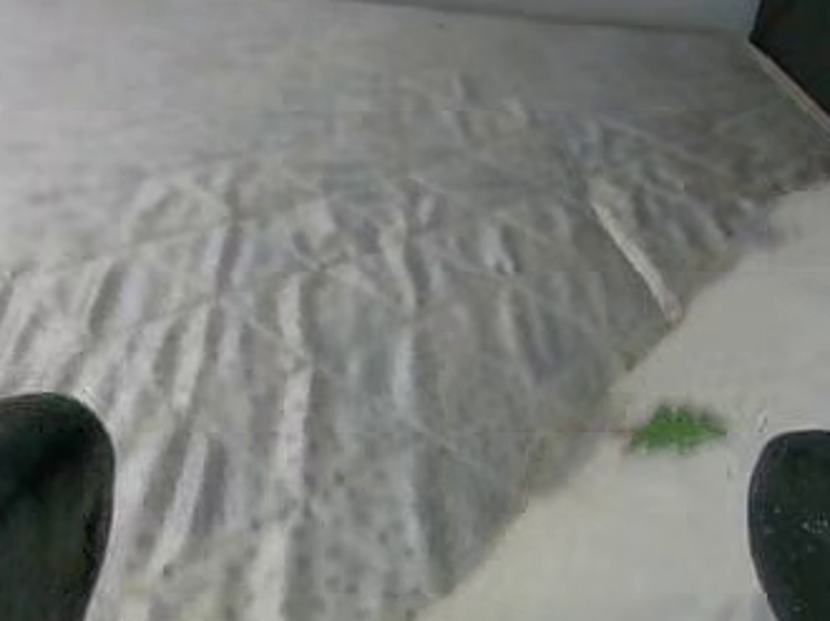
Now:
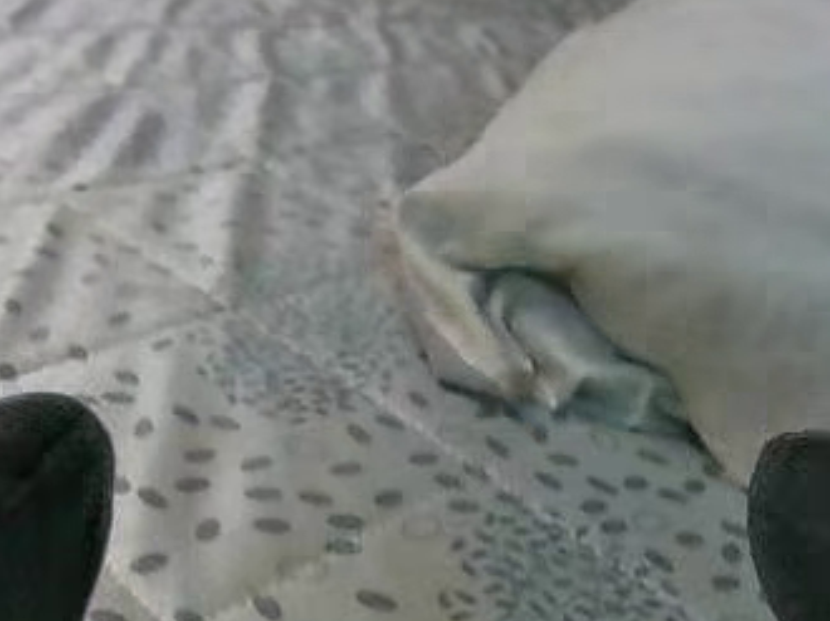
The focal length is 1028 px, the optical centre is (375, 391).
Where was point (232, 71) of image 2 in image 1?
[280, 359]
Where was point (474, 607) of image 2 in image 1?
out of view
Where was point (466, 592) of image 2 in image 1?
out of view
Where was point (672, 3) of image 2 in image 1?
[615, 523]
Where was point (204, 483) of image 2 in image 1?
out of view
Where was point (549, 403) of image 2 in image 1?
out of view
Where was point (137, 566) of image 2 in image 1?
out of view
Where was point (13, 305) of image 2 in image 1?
out of view
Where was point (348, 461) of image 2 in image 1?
out of view
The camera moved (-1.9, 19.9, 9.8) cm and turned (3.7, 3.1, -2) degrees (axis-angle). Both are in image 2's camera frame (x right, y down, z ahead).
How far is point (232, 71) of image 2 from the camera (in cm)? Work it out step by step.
In image 1: (280, 359)
Lens distortion: small
Corrected for the turn = (280, 359) rotated by (-3.7, -3.1, 2) degrees = (224, 421)
Parallax in y = 421 − 71 = 350 px
Pixels from centre = 421 − 391 = 30 px
Depth = (focal length × move down − pixels from centre × move ahead) ÷ parallax = (1028 × 19.9 − 30 × 9.8) ÷ 350 = (20457.2 − 294) ÷ 350 = 20163.2 ÷ 350 = 57.6 cm
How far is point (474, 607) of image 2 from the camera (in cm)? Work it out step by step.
In image 1: out of view, so can't triangulate
Depth by eye ≈ 23.9 cm
